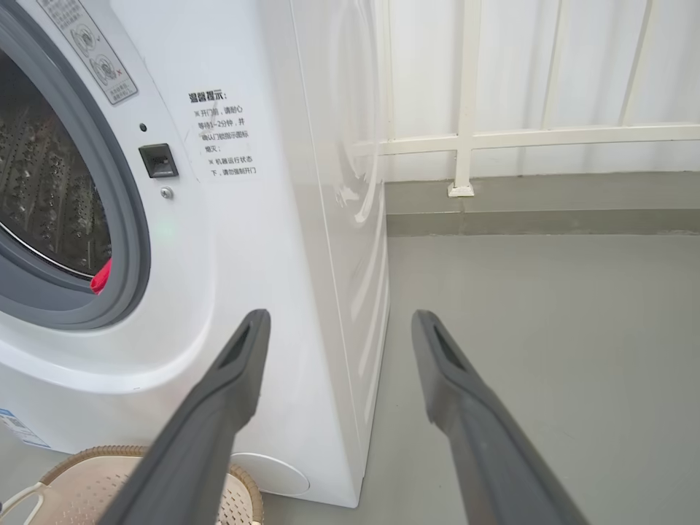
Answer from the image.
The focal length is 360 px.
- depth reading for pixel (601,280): 0.746 meters
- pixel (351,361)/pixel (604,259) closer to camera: Pixel (351,361)
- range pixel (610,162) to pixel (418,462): 0.993 meters
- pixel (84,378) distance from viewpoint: 0.380 meters
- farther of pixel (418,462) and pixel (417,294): Pixel (417,294)
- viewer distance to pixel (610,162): 1.017 meters
